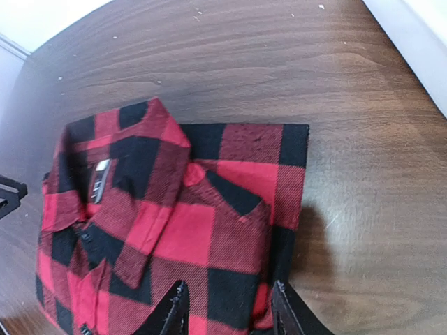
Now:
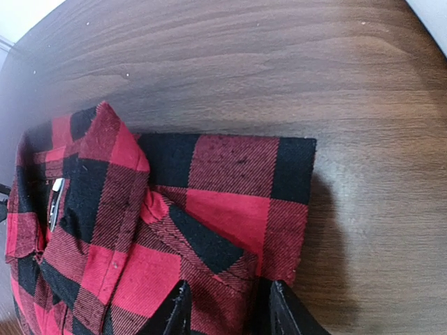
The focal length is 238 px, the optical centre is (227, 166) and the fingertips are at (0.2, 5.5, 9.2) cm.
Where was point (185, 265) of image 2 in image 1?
[217, 214]
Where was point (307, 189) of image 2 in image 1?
[304, 157]
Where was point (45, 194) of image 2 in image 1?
[85, 176]
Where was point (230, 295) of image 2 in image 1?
[252, 233]
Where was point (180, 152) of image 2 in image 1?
[212, 135]
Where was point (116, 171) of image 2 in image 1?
[166, 146]
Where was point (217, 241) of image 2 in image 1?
[242, 193]
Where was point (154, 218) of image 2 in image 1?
[193, 182]
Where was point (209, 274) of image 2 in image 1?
[236, 218]
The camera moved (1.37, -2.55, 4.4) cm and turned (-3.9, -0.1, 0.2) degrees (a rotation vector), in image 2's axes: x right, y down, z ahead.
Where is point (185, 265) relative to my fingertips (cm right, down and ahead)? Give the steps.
Same point in image 1: (217, 214)
Lens distortion: too large to triangulate
Depth ≈ 9.8 cm
Right of the camera ≈ -1.9 cm
Down from the camera ≈ 4.4 cm
Offset = (right, down, depth) - fingertips = (-1.9, 4.4, 9.8) - (0.2, 5.5, 9.2) = (-2.1, -1.1, 0.6) cm
Would closing now pinch that exact spot? maybe
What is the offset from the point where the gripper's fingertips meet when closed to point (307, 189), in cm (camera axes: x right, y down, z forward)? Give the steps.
Same point in image 1: (304, 157)
Lens distortion: small
Corrected for the turn = (304, 157) rotated by (3.9, 0.1, -0.2) degrees = (305, 140)
Parallax in y = 140 - 189 = -49 px
Pixels from centre = 140 - 166 = -26 px
Depth = (focal length × move down - pixels from centre × move ahead) / parallax = (238 × (-2.55) - (-26) × 4.4) / (-49) = (-606.9 - (-114.4)) / (-49) = -492.5 / (-49) = 10.1 cm
Right of the camera ≈ 3.6 cm
Down from the camera ≈ 1.0 cm
Offset = (right, down, depth) - fingertips = (3.6, 1.0, 10.1) - (0.2, 5.5, 9.2) = (3.4, -4.5, 0.9) cm
Would closing now pinch that exact spot? no
